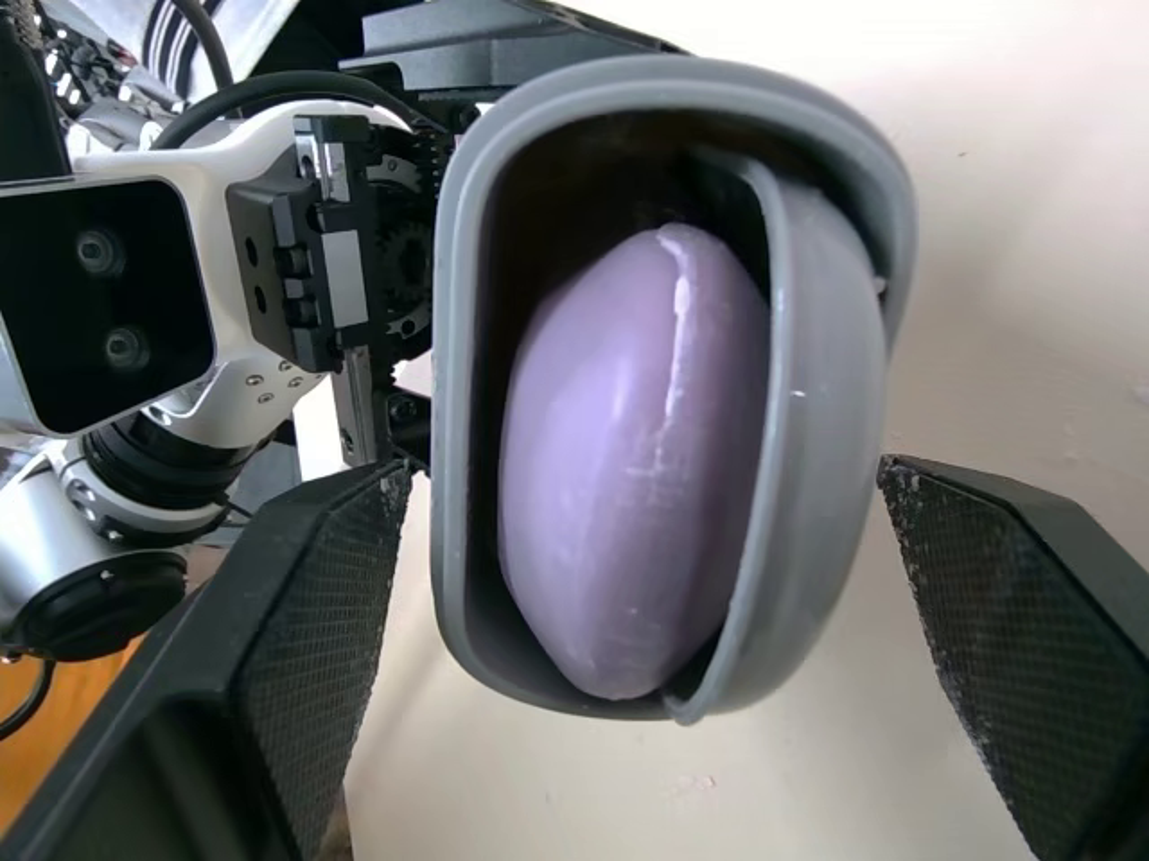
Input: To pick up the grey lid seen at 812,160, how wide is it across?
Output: About 0.043 m
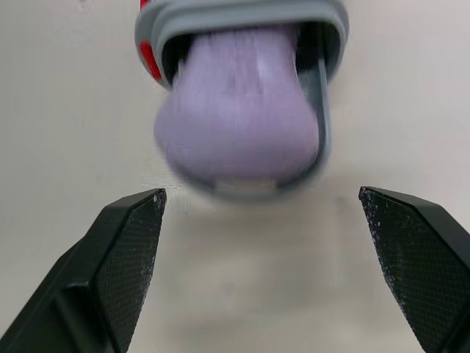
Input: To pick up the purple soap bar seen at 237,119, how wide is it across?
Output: About 0.044 m
